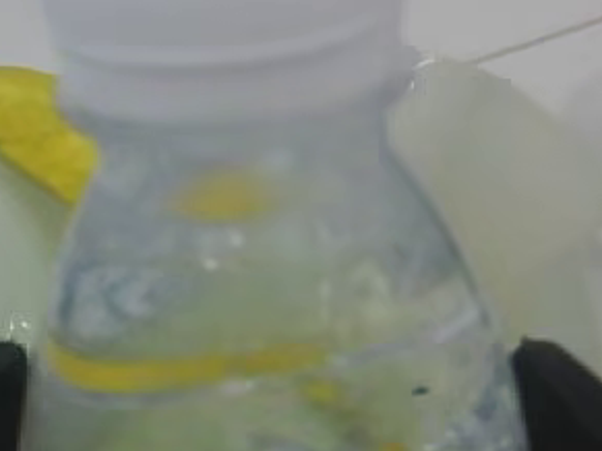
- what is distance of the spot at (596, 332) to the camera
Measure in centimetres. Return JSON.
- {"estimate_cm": 29}
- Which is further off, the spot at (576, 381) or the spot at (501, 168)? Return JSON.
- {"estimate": "spot at (501, 168)"}
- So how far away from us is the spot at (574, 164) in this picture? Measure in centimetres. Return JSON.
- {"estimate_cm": 27}
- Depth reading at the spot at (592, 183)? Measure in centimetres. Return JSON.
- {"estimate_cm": 26}
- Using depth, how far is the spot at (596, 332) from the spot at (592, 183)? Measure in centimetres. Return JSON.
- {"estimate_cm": 5}
